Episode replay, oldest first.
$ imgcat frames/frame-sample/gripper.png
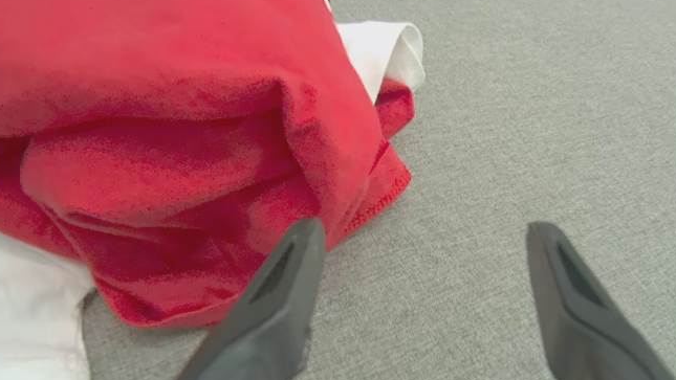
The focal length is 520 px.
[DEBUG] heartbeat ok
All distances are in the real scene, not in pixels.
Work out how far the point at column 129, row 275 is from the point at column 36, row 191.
approx. 1.5 in
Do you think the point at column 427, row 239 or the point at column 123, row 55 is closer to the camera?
the point at column 123, row 55
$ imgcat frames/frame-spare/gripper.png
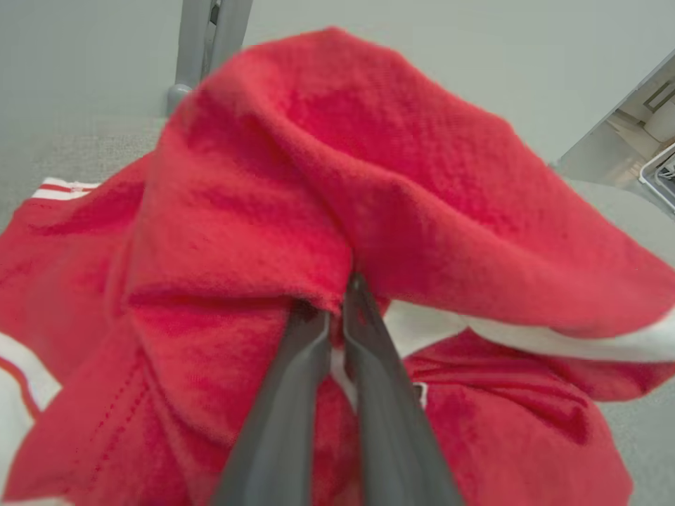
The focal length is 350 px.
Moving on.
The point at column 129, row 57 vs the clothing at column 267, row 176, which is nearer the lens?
the clothing at column 267, row 176
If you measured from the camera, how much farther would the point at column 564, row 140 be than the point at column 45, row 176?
approx. 30.1 in
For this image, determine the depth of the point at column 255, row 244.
approx. 3.6 in
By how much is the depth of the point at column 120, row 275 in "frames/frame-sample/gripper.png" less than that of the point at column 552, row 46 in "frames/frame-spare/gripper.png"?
19.3 in
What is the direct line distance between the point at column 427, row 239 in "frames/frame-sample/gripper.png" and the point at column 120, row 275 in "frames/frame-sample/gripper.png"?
approx. 4.7 in
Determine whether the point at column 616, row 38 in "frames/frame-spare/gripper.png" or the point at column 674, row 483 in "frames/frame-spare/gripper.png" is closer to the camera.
the point at column 674, row 483 in "frames/frame-spare/gripper.png"
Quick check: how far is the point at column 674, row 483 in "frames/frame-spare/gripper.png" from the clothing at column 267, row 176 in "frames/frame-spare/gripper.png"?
approx. 12.3 in
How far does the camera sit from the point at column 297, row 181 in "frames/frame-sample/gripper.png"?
approx. 6.2 in
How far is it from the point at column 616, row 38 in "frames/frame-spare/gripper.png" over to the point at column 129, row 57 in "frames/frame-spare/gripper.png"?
approx. 35.9 in
